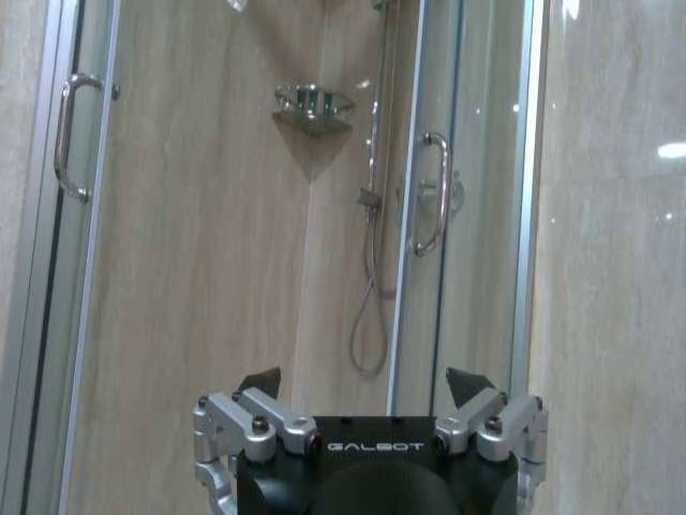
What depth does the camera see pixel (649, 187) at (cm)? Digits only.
72.0
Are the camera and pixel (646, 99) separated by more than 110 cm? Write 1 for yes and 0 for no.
0
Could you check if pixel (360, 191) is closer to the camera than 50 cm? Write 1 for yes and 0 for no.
0
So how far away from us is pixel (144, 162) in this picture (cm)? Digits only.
100.9
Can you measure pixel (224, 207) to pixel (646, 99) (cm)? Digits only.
115.9
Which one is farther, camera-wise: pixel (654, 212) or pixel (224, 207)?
pixel (224, 207)
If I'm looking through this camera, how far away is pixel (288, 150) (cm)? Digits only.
137.4
